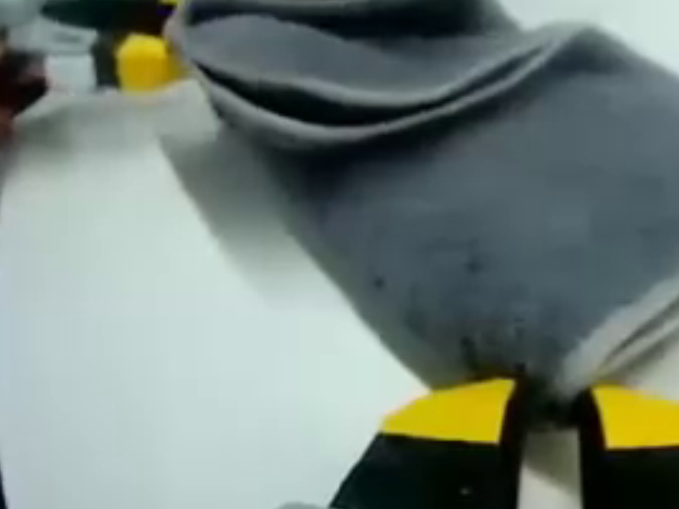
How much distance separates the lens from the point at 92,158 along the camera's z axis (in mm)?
298

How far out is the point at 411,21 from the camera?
0.790 ft

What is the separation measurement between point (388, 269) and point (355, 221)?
0.094 feet

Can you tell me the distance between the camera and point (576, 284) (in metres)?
0.128

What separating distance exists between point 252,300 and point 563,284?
104 millimetres

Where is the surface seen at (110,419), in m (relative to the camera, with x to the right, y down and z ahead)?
(-0.075, 0.052, 0.152)

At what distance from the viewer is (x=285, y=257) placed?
0.661 ft

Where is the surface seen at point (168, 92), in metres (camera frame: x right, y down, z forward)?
(-0.132, -0.108, 0.370)

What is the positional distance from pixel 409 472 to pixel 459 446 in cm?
1.2

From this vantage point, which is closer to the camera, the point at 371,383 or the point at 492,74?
the point at 371,383

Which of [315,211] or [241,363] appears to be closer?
[241,363]

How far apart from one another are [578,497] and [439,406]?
0.043m

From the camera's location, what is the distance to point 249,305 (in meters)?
0.184

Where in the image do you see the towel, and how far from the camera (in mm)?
[502,191], 169 mm

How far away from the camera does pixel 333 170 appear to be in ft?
0.708

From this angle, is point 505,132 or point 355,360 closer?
point 355,360

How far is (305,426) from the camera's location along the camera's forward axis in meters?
0.143

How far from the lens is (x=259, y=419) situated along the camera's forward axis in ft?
0.481
